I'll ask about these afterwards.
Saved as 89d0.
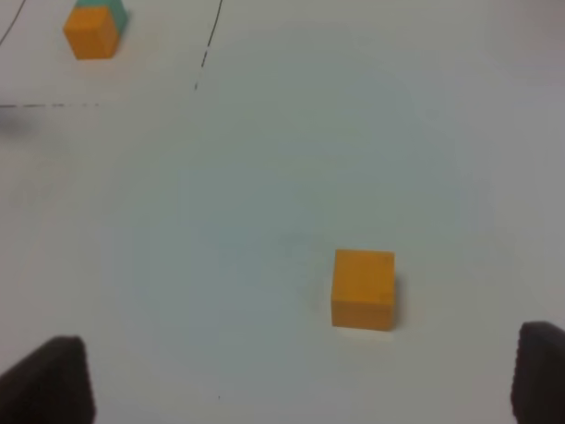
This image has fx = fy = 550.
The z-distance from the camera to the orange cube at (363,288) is 0.364 meters.
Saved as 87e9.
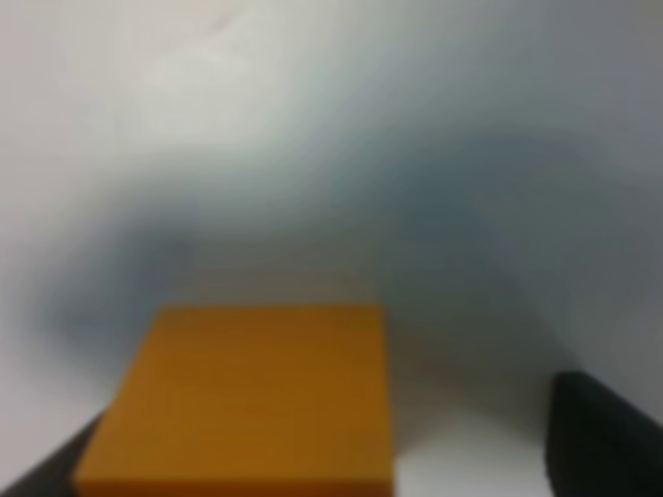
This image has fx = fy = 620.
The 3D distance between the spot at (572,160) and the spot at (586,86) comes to 0.011 meters.
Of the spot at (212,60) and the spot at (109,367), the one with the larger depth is the spot at (109,367).
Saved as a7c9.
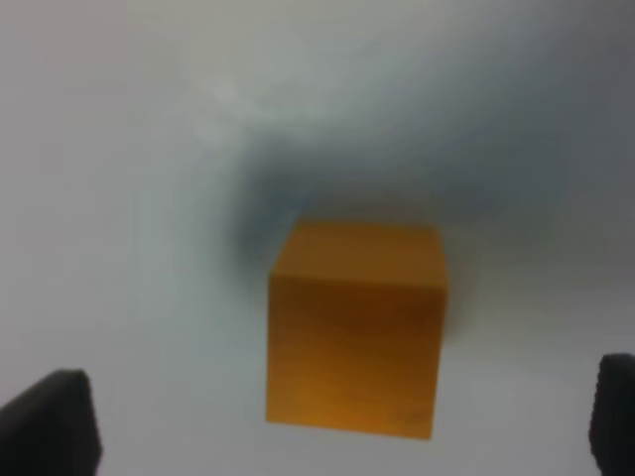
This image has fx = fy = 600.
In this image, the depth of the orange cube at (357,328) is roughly 0.137 meters.
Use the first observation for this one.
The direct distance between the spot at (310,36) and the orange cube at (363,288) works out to 0.333 meters.
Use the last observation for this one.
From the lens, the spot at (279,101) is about 0.157 meters away.
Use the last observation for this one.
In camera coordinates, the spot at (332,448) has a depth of 0.189 meters.
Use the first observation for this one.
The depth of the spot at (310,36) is 0.597 meters.
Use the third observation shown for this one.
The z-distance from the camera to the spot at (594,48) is 0.143 meters.
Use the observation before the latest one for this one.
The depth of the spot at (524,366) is 0.111 meters.
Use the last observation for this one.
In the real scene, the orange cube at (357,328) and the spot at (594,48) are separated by 0.087 meters, point to point.
